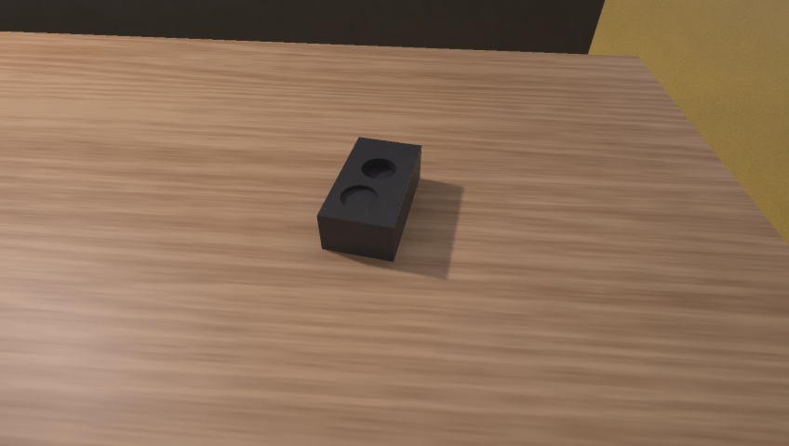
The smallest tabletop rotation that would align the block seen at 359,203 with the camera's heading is 13°.
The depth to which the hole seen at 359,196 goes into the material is 0.3 centimetres.
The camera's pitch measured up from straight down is 46°.
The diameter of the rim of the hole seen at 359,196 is 2.5 centimetres.
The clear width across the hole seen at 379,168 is 2.5 centimetres.
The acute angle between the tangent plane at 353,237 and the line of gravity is 0°.
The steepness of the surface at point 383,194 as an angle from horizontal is 0°.
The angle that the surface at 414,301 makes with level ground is 0°.
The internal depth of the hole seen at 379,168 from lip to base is 0.9 centimetres.
